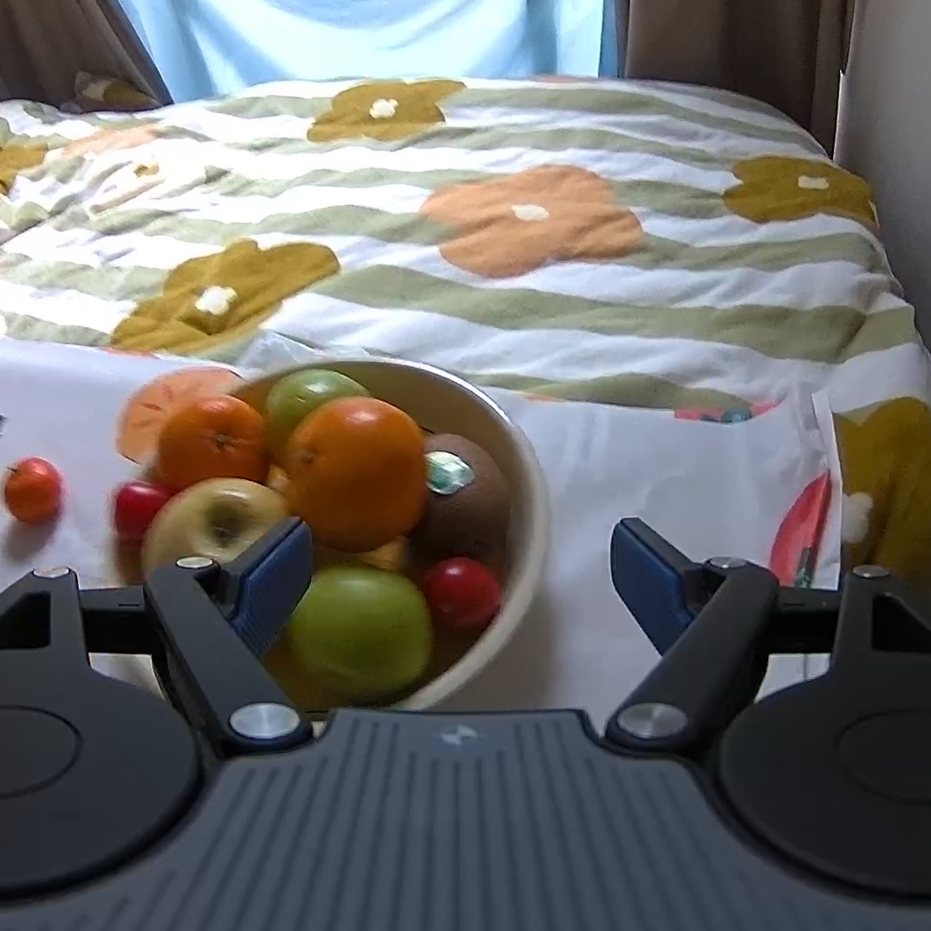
Q: What's the actual width across the large orange located at (351, 462)? I need it in mm. Number only.
A: 53
Q: Which one is closer to the lens, the large orange located at (351, 462) or the bowl, in this image?
A: large orange
Q: Based on this photo, what's the distance between the green apple located at (361, 626) and the bowl located at (430, 394)? I need it in mm. Number only.
A: 139
